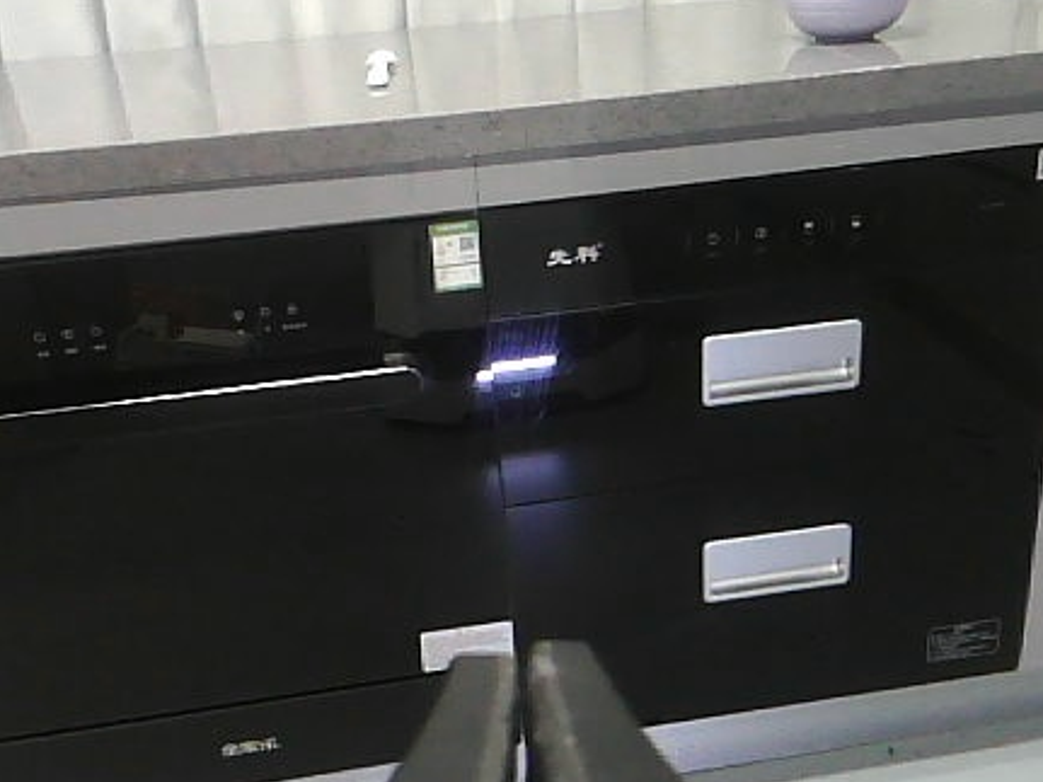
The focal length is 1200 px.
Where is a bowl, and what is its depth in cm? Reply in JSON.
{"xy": [838, 6], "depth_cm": 116.2}
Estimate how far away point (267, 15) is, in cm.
157.3
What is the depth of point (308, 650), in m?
1.24
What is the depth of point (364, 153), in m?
1.03
